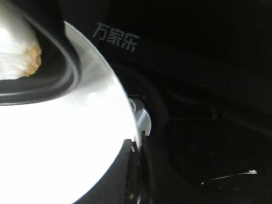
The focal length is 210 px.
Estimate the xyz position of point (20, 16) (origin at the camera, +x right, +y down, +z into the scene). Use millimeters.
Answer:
(-47, -34, 87)

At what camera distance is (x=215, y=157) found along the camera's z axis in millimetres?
167

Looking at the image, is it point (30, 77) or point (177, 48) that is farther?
point (177, 48)

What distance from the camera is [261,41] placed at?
0.164 metres

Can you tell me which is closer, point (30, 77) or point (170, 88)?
point (30, 77)

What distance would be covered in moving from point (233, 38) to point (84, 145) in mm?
143

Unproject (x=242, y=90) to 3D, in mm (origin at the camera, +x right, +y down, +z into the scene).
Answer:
(85, -5, 165)

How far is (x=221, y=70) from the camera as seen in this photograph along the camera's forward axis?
0.560 feet

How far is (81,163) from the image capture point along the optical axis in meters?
0.152

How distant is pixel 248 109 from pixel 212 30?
0.069 meters

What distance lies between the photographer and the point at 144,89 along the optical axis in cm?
18.3

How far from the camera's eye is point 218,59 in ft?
0.563

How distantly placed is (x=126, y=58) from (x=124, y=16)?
3.9cm

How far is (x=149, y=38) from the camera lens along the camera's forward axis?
7.24 inches

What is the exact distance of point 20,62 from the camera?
0.115 m

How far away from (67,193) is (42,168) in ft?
0.089

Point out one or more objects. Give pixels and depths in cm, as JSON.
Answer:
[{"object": "white plate", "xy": [63, 149], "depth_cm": 15.5}]
